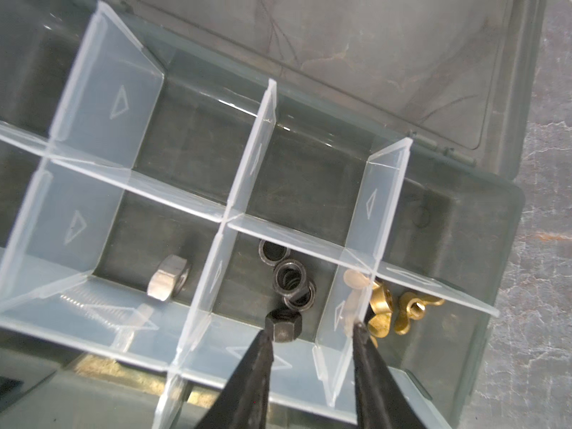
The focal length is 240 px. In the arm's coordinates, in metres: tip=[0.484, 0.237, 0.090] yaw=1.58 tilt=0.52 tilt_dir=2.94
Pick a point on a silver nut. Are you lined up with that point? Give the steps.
Silver nut: pixel (167, 282)
Where the gripper would land: (302, 300)
Offset right in the image ≈ -0.076 m
Offset up in the image ≈ 0.016 m
Image right, in the arm's axes = (cos(yaw), sin(yaw)) = (cos(1.58), sin(1.58)) = (-0.009, 1.000)
Image up, in the arm's axes = (-sin(yaw), cos(yaw)) = (-1.000, -0.009)
Move = offset right * image right + offset up * image up = -0.076 * (-0.009, 1.000) + 0.016 * (-1.000, -0.009) = (-0.015, -0.076) m
Goal = tip + move = (0.484, 0.237) + (-0.015, -0.076) = (0.469, 0.161) m
Length of the move = sqrt((-0.015)^2 + (-0.076)^2) = 0.077 m
Lined up (within 0.02 m)? 0.077 >= 0.02, so no
